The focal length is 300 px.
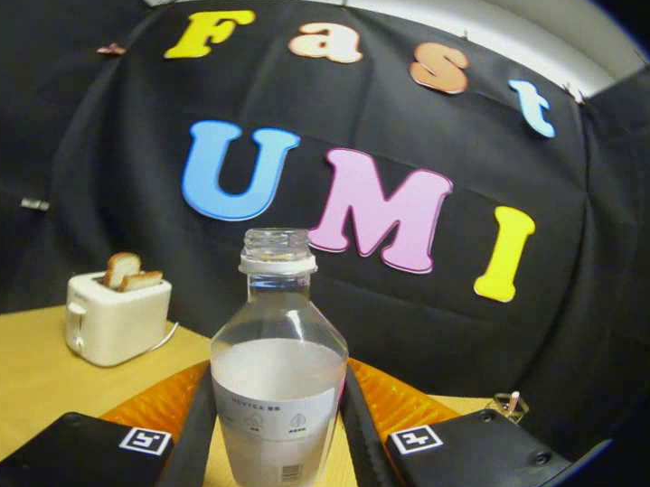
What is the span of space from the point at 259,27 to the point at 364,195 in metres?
0.816

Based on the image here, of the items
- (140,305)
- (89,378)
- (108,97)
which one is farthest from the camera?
(108,97)

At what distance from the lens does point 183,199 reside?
0.758 meters

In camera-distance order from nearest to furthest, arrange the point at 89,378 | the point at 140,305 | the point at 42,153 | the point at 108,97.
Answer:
the point at 89,378, the point at 140,305, the point at 42,153, the point at 108,97

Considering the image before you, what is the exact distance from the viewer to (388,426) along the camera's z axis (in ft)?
0.279

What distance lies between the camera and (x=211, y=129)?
0.761 m

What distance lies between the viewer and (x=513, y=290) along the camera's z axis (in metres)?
0.740

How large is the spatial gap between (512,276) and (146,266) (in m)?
1.077

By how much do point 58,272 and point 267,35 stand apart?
126.1 centimetres

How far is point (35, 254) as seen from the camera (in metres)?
0.689

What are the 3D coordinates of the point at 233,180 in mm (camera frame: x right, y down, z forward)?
(-243, -197, 756)

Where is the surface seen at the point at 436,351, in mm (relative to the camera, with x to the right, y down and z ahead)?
(318, 339, 736)

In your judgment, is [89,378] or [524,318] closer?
[89,378]

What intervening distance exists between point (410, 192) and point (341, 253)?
0.259 meters

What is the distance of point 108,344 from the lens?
380 mm

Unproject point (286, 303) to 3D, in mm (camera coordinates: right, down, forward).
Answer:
(-15, 27, 116)

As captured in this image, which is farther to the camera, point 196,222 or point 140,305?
point 196,222

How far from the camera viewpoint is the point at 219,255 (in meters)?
0.752

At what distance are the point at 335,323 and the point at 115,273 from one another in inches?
21.12

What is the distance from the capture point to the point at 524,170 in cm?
75.1

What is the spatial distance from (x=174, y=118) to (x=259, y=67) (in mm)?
332

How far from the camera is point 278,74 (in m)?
0.766
